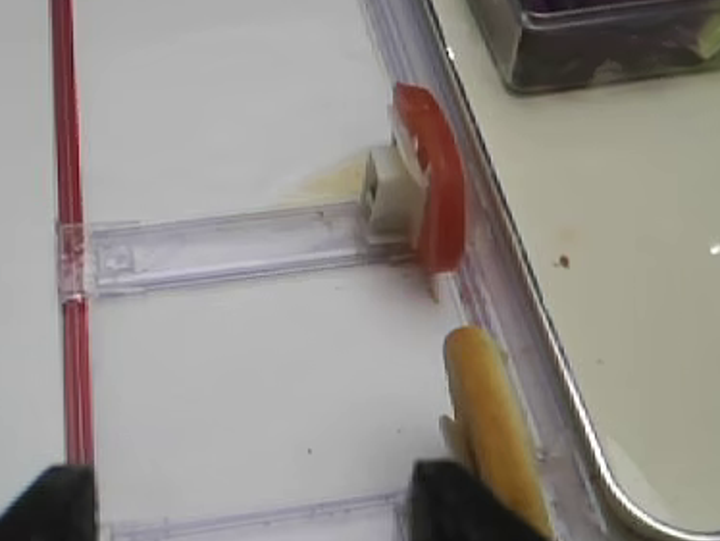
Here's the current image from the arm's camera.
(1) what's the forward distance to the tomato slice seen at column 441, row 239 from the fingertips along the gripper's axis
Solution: 0.248 metres
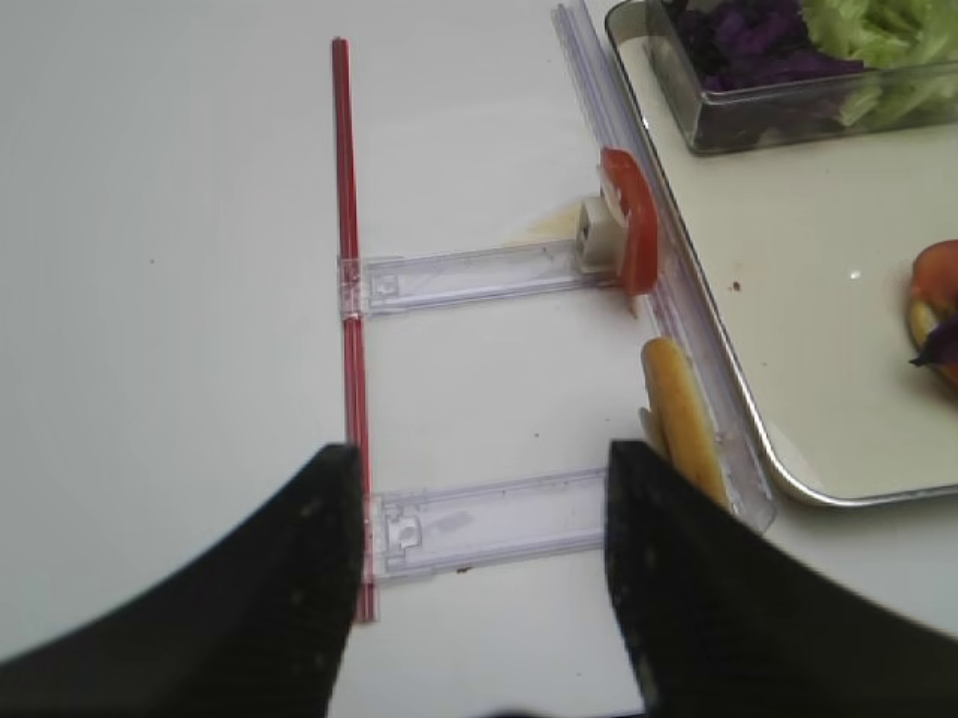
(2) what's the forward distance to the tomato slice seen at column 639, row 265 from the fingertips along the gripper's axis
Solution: 0.245 metres
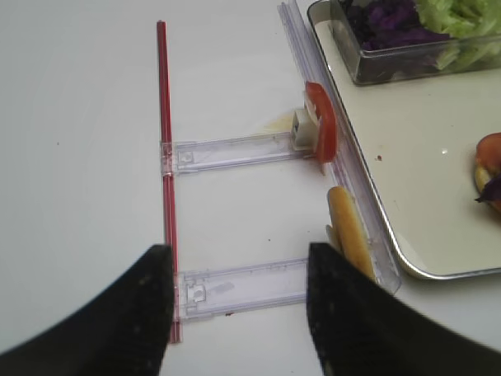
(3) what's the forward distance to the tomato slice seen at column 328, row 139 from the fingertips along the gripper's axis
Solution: 0.244 metres
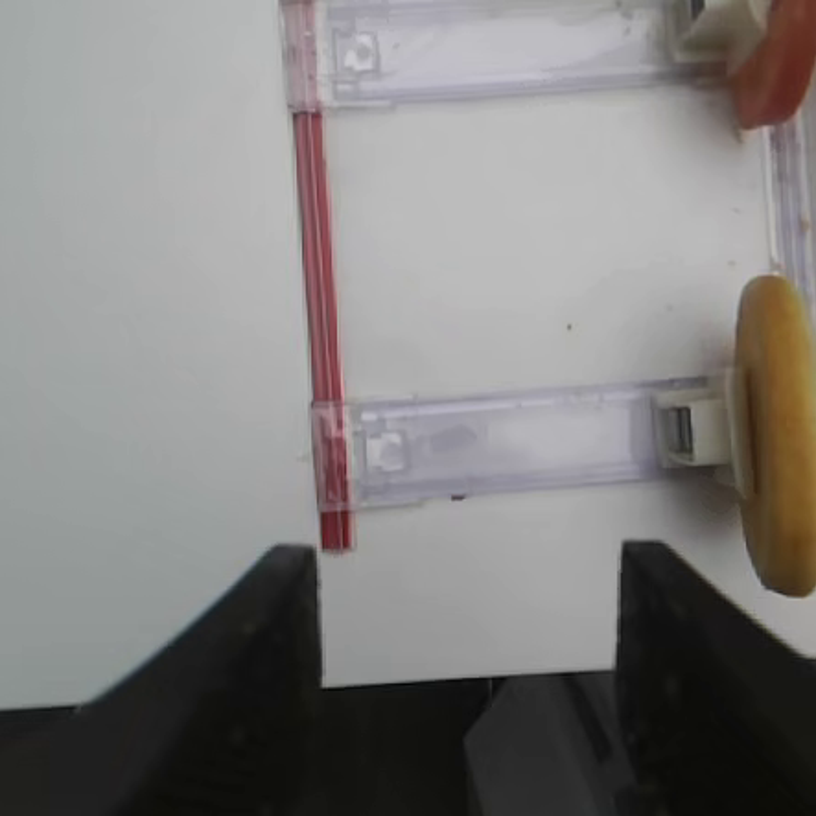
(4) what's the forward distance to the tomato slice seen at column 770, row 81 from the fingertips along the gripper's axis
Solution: 0.188 metres
